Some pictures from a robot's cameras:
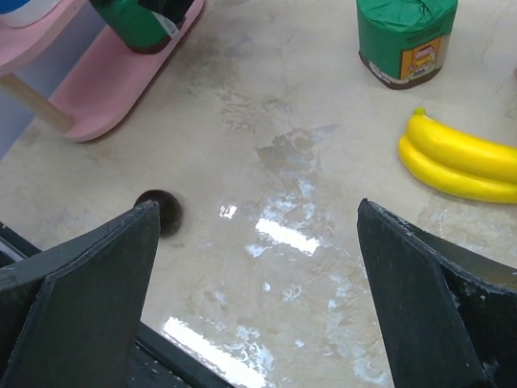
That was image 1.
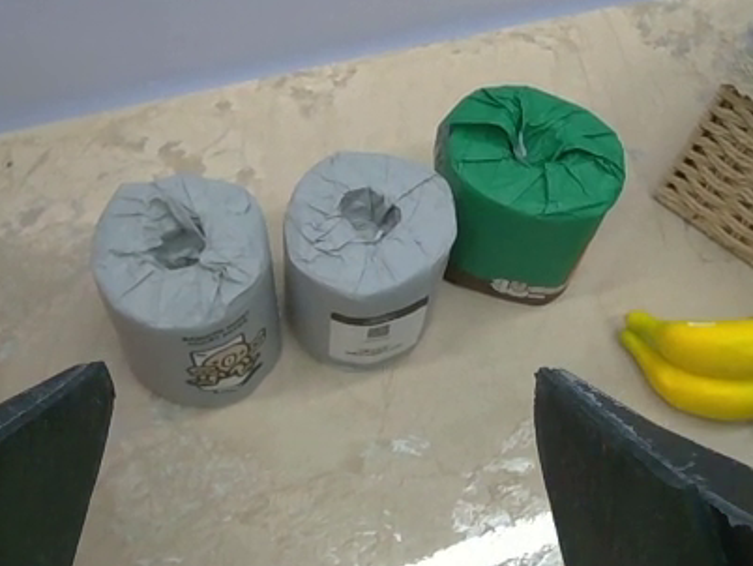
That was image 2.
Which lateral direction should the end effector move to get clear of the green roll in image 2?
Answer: Left.
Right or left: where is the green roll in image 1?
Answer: Right.
